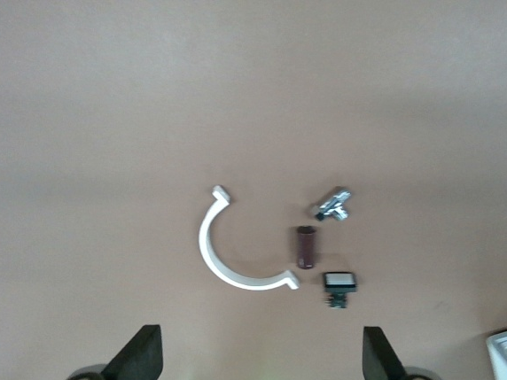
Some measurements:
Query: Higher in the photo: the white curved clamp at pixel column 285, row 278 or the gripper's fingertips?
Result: the white curved clamp at pixel column 285, row 278
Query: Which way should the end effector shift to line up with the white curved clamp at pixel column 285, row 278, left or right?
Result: right
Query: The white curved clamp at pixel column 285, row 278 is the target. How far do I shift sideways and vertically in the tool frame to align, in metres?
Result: right: 0.013; down: 0.069
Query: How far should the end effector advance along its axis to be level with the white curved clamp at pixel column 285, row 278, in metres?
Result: 0.374
